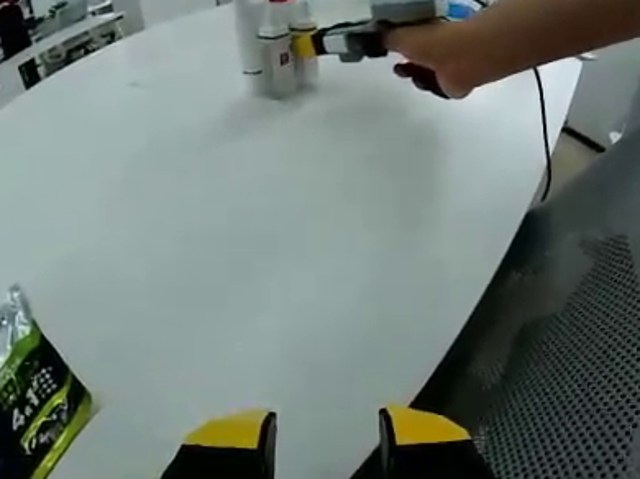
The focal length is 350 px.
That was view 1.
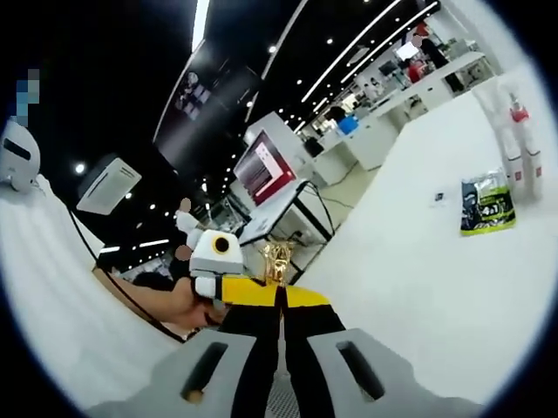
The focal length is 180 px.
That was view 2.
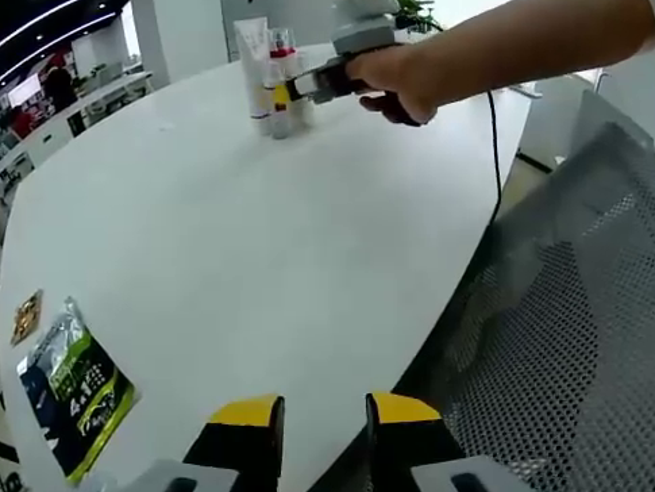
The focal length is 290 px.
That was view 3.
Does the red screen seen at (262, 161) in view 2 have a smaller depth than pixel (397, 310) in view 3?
No.

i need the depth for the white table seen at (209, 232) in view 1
~25.0cm.

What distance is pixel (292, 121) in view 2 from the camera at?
~530.2cm.

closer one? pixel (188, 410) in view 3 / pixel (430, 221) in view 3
Pixel (188, 410) in view 3.

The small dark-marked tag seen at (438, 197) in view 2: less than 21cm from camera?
No.

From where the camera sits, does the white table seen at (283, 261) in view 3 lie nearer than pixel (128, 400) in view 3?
No.

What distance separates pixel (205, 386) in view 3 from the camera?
~16.2cm.

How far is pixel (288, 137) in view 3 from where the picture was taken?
~39.9cm.

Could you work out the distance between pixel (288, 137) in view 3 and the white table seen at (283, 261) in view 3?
~24.0cm.

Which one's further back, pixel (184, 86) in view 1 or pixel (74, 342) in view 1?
Pixel (184, 86) in view 1.

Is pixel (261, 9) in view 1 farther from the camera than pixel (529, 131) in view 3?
No.

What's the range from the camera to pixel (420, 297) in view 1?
~20.9cm.

